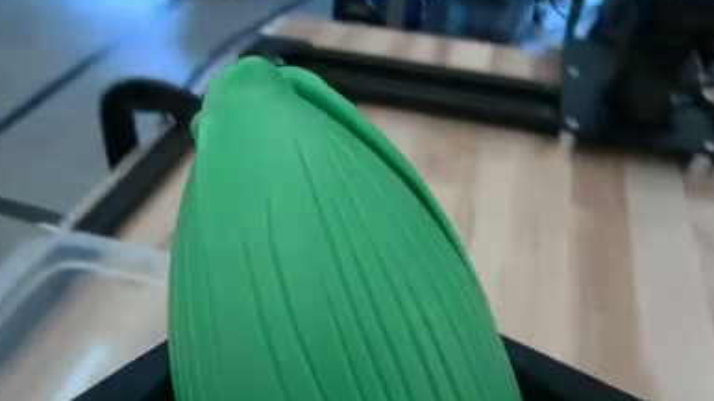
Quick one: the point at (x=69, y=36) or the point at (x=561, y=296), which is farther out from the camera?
The point at (x=69, y=36)
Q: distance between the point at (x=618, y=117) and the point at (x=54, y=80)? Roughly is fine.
242 centimeters
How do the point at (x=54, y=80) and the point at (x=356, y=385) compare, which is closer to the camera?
The point at (x=356, y=385)
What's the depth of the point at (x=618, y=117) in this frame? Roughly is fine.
57 centimeters
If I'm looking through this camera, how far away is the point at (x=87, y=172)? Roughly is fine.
191 centimeters
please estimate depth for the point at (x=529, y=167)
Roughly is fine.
54 centimeters
